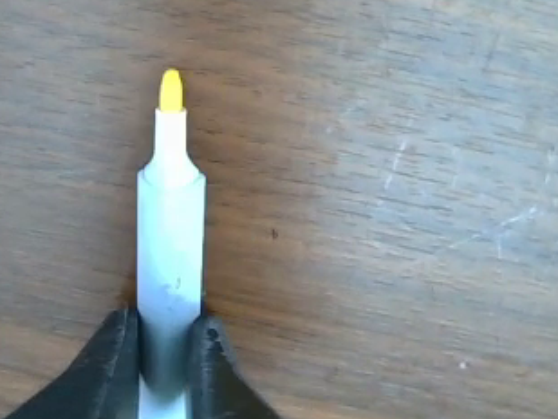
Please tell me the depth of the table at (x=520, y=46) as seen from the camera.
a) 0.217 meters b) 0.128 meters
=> b) 0.128 meters
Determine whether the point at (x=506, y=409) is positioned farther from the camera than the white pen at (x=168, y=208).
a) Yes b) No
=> a) Yes
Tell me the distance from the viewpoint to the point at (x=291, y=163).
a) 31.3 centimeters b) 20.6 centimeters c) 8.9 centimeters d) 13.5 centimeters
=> d) 13.5 centimeters
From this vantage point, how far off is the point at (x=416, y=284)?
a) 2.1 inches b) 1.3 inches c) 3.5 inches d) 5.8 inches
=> d) 5.8 inches
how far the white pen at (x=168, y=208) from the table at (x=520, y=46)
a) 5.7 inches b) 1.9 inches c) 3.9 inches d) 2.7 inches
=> d) 2.7 inches
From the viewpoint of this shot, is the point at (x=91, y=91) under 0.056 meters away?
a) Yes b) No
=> b) No
